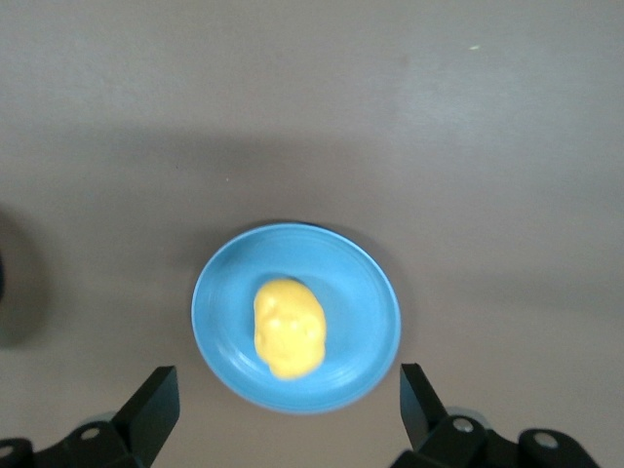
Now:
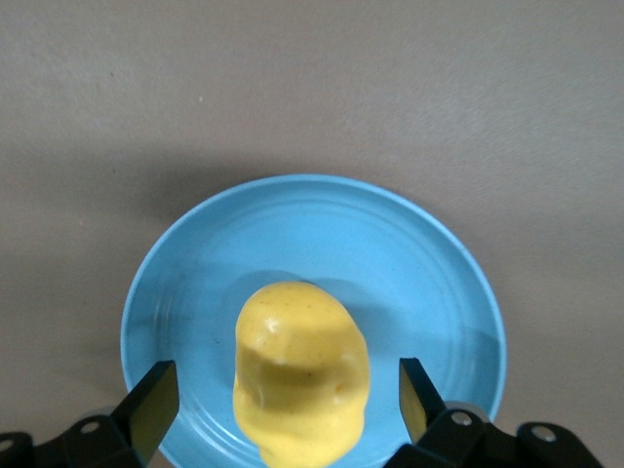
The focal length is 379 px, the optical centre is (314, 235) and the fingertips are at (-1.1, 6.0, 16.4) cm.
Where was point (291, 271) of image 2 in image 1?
[283, 271]
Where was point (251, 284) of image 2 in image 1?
[261, 279]
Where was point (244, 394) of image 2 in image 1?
[259, 338]
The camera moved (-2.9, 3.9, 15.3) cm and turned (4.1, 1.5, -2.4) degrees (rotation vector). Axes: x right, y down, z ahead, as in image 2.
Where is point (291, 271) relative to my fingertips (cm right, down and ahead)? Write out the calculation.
Same point in image 1: (283, 271)
Lens distortion: small
Corrected for the turn = (283, 271) rotated by (-4.1, -1.5, 2.4) degrees = (271, 297)
Parallax in y = 297 - 271 = 26 px
Pixels from centre = 297 - 235 = 62 px
Depth = (focal length × move down - pixels from centre × move ahead) / parallax = (379 × 3.9 - 62 × 15.3) / 26 = (1478.1 - 948.6) / 26 = 529.5 / 26 = 20.4 cm
Right of the camera = (x - centre x) × depth / focal length = (291 - 314) × 20.4 / 379 = -1.2 cm
Down from the camera = (y - centre y) × depth / focal length = (271 - 235) × 20.4 / 379 = 1.9 cm
From the fingertips = (right, down, depth) - fingertips = (-1.2, 1.9, 20.4) - (-1.1, 6.0, 16.4) = (-0.1, -4.1, 4.0) cm
Between the fingers? no
